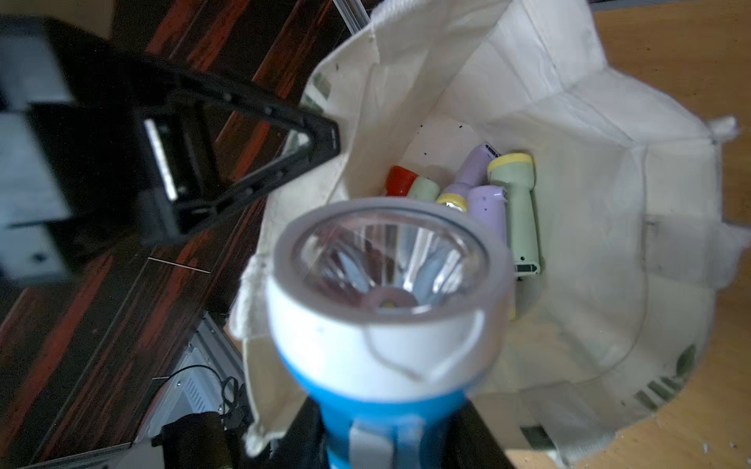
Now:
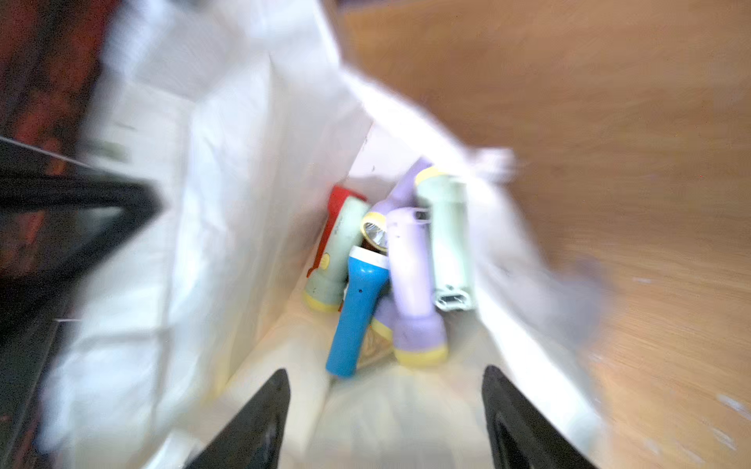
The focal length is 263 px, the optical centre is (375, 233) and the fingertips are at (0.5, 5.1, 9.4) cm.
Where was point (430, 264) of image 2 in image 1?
[508, 237]
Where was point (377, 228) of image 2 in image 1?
[454, 207]
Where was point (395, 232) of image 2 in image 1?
[482, 205]
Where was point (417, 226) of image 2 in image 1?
[503, 201]
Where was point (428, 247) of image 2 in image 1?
[508, 222]
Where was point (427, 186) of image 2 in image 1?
[505, 170]
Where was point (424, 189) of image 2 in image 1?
[501, 174]
